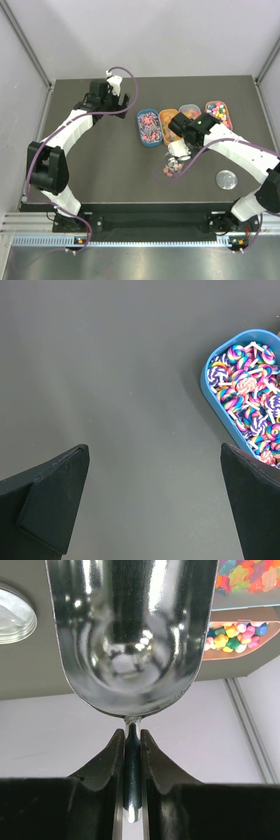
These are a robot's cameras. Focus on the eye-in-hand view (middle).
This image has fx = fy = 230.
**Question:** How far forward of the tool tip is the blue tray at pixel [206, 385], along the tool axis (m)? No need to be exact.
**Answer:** 0.11 meters.

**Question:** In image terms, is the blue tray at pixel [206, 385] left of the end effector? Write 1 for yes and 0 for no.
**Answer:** 0

